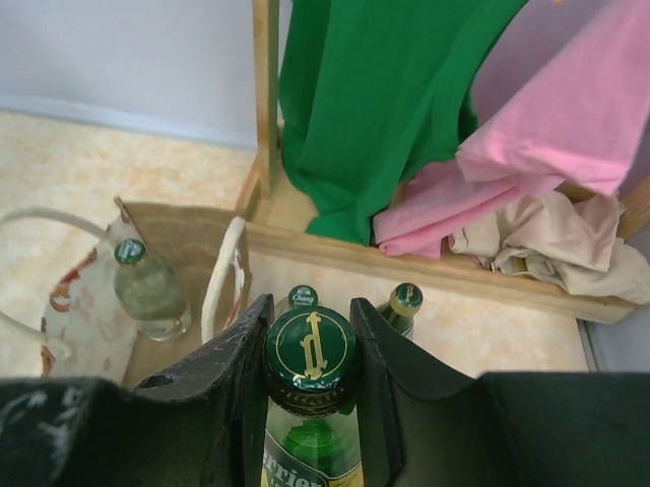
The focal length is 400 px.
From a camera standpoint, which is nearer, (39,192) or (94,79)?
(39,192)

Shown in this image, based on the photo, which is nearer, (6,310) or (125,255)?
(125,255)

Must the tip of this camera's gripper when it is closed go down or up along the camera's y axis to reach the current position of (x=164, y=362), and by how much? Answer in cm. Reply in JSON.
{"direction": "down", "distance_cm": 11.9}

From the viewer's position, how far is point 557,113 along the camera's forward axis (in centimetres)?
25.8

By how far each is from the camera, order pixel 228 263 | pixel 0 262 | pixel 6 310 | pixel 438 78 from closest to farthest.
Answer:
pixel 228 263 → pixel 438 78 → pixel 6 310 → pixel 0 262

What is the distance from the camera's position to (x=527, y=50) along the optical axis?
1.756 ft

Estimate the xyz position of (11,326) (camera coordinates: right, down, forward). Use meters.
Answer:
(-0.240, 0.061, 0.301)

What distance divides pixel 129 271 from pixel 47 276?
0.744 feet

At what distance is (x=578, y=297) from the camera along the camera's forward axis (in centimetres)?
53.5

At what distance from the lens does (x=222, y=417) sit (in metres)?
0.062

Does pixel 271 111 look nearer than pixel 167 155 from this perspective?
Yes

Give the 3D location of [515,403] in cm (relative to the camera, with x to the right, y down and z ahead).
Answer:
(1.6, 1.3, 3.2)

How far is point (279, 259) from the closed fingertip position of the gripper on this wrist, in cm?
43.2

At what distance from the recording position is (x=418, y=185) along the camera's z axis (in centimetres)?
52.6

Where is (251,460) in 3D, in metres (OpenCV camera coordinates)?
(-0.016, 0.046, 0.085)

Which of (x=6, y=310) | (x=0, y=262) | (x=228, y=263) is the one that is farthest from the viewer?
(x=0, y=262)

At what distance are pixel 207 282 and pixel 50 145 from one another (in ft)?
1.240

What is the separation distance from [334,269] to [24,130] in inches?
22.43

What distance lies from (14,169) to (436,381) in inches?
29.59

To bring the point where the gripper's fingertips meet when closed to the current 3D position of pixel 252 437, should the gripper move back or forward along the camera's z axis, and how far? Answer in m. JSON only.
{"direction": "back", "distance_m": 0.062}

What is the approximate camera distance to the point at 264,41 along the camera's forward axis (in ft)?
1.361

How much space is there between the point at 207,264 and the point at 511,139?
0.402 m

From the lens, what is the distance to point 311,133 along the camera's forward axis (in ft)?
1.756

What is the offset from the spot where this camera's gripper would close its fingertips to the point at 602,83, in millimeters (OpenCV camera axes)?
(169, -117, 84)

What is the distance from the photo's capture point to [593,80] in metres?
0.236

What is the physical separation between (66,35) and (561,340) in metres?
0.852

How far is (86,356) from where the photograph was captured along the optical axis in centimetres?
39.2
